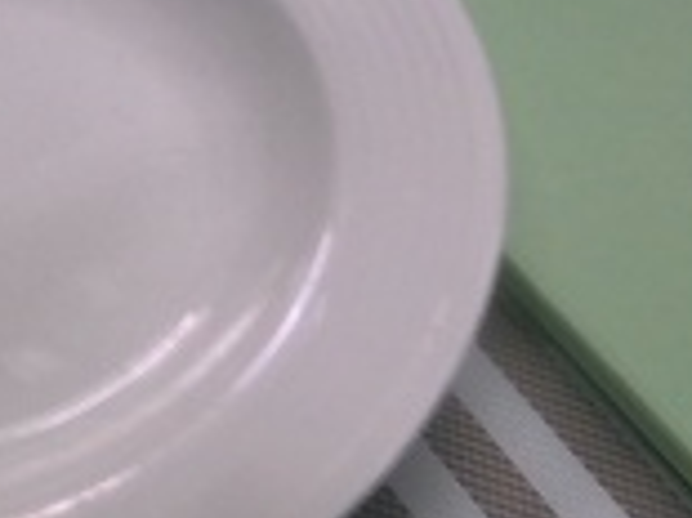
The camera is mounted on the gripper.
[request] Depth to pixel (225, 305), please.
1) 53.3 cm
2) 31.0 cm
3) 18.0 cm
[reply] 3
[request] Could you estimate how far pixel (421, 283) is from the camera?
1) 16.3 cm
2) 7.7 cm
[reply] 1
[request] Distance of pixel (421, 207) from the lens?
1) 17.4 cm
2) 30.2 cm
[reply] 1
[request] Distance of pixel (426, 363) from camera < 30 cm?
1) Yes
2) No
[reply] 1
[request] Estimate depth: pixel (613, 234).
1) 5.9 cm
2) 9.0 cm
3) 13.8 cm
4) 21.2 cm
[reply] 4
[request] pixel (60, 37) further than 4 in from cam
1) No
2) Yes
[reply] 2
